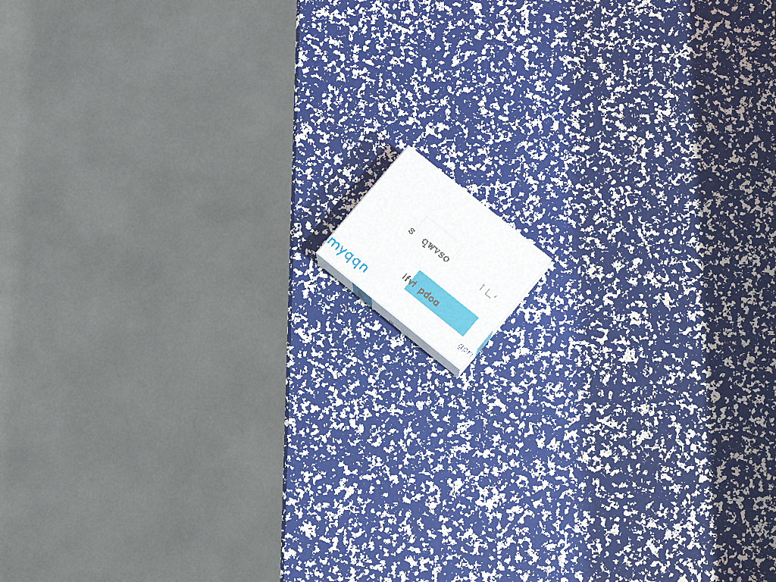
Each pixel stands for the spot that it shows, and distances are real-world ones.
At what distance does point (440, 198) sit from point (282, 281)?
722mm

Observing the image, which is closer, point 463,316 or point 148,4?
point 463,316

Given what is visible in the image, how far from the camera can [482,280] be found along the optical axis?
823 mm

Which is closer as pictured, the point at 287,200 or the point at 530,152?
the point at 530,152

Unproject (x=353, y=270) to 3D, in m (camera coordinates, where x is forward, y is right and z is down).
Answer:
(0.824, -0.016, -0.010)

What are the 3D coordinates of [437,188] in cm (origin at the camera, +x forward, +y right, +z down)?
(83.2, 2.4, -4.9)

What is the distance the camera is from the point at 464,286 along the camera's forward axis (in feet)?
2.698

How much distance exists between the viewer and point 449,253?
82.6 cm

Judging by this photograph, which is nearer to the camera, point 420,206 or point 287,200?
point 420,206

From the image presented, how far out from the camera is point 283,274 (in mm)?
1543

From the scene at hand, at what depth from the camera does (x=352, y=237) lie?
0.827 meters

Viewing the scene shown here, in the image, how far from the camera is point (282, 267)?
154.4 centimetres

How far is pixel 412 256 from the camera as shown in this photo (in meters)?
0.825

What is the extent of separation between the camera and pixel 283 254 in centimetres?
154.7

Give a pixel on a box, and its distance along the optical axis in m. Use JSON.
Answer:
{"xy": [433, 261], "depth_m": 0.825}

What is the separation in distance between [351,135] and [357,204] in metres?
0.049

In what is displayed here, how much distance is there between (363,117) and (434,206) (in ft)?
0.222

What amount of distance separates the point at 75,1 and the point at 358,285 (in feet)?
2.819
